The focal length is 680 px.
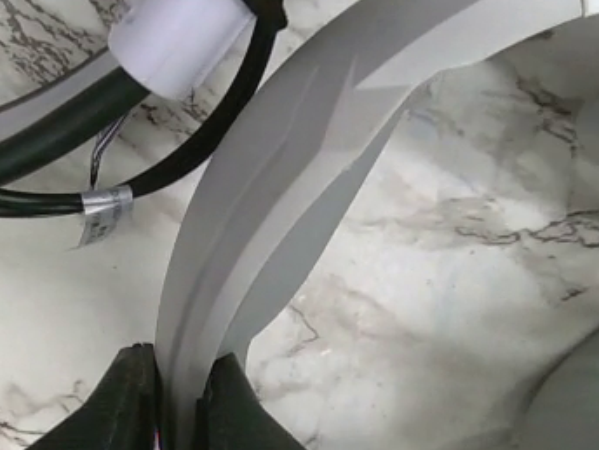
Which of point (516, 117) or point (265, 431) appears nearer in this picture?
point (265, 431)

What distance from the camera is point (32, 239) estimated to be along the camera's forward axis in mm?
171

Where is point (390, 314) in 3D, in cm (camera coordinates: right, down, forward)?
(2.7, 2.7, 20.8)

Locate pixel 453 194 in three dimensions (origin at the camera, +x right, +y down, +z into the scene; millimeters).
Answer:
(43, -8, 202)

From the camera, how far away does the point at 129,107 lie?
0.127 meters

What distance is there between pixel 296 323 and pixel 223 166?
91 millimetres

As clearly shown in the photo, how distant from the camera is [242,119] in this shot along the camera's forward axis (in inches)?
4.78

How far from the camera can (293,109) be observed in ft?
0.353

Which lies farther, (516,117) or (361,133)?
(516,117)

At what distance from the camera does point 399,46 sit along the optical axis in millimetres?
98

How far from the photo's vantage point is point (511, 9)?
3.77 inches

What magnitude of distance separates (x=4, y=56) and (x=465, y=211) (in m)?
0.132

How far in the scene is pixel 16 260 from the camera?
0.564 ft

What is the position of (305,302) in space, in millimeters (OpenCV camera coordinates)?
(1, 23, 199)

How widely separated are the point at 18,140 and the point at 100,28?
48 millimetres

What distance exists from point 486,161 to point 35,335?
0.135 metres

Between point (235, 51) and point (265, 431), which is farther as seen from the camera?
point (235, 51)

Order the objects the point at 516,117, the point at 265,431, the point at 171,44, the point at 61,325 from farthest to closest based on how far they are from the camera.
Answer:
the point at 516,117
the point at 61,325
the point at 171,44
the point at 265,431

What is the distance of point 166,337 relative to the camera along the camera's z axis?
12.0cm

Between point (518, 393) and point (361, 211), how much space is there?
0.088m

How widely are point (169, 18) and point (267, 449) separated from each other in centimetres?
7.1

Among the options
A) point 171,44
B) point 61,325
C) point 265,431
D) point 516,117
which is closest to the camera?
point 265,431

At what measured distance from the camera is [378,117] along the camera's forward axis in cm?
9.9
